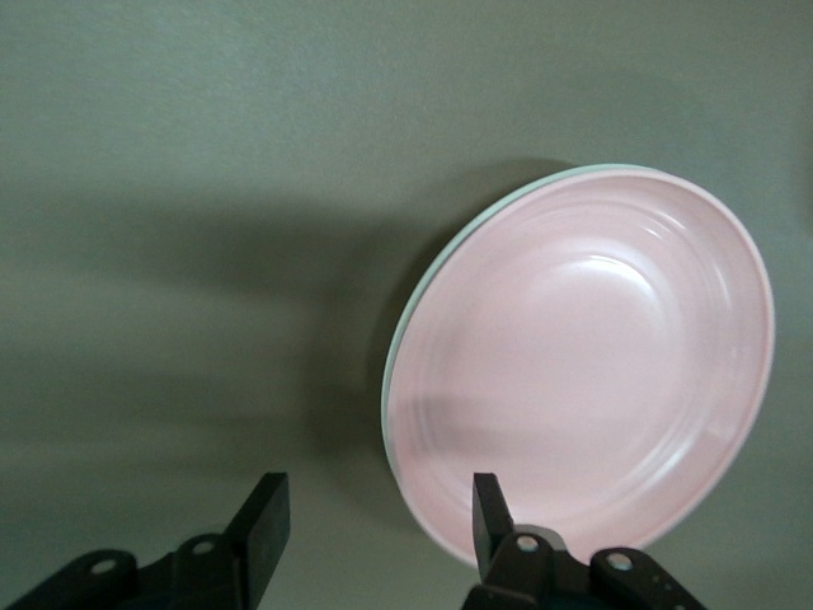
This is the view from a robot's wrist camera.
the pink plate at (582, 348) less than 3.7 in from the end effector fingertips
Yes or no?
No.
